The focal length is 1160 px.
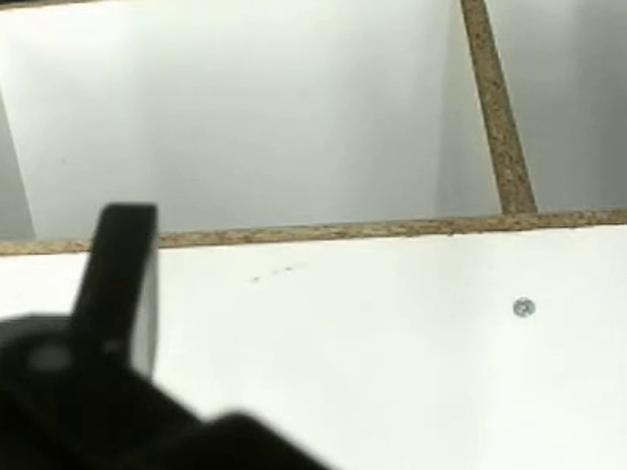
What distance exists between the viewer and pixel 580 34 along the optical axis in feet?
2.039

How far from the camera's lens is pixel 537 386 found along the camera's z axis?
416 mm

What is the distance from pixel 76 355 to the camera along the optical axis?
0.368 ft

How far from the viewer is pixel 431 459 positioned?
43.2cm

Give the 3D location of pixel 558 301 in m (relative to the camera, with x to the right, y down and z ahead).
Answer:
(0.081, 0.022, 0.400)

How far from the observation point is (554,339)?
407 millimetres

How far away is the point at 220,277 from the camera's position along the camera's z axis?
40.3cm

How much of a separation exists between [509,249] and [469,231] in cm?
1.4

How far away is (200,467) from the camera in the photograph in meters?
0.090

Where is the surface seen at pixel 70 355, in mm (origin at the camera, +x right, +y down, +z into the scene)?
(-24, 12, 112)

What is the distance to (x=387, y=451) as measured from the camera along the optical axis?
0.431 metres

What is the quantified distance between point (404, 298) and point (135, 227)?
25.9cm

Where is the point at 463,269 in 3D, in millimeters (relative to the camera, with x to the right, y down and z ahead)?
(49, 12, 396)

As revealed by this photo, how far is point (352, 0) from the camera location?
2.037 ft
